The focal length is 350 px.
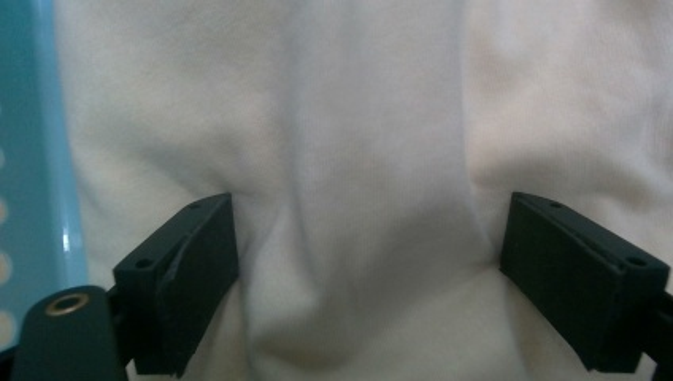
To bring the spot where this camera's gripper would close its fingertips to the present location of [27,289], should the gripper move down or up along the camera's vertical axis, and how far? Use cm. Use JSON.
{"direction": "down", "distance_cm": 1.9}

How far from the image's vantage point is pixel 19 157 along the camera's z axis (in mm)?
100

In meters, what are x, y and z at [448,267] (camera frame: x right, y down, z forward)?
(0.028, 0.019, 0.087)

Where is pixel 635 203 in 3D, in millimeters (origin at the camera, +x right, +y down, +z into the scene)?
(75, 3, 86)

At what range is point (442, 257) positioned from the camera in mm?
89

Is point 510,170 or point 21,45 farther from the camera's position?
point 21,45

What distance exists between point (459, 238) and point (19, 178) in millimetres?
122

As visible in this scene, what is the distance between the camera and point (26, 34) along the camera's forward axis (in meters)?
0.11

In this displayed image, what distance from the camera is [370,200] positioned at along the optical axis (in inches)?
3.36

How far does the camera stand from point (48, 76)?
11.5cm

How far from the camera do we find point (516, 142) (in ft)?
0.29

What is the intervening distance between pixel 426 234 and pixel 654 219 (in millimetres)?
56

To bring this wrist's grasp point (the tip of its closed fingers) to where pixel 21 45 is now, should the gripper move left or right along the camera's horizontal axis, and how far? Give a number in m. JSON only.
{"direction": "left", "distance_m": 0.111}

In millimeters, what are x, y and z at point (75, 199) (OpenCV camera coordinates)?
(-83, 3, 109)

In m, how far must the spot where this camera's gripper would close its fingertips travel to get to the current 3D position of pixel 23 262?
0.10

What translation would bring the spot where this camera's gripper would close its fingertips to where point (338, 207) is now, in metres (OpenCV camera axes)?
(-0.009, -0.003, -0.028)

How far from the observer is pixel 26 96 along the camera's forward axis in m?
0.11

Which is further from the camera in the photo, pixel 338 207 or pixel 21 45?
pixel 21 45

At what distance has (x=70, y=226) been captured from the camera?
107 mm

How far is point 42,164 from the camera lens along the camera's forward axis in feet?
0.35

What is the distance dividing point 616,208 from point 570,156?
0.02 metres

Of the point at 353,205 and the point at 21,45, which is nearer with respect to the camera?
the point at 353,205

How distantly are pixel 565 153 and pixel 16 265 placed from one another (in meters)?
0.15
